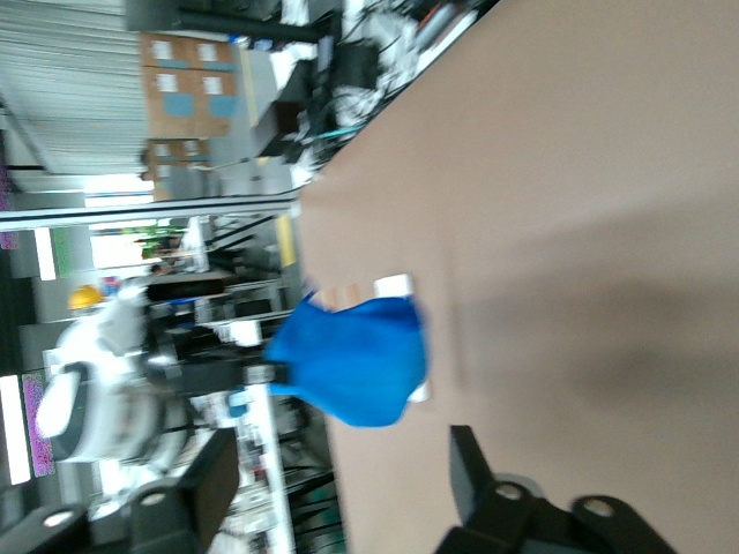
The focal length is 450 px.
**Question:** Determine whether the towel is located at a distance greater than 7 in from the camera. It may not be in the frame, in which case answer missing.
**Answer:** yep

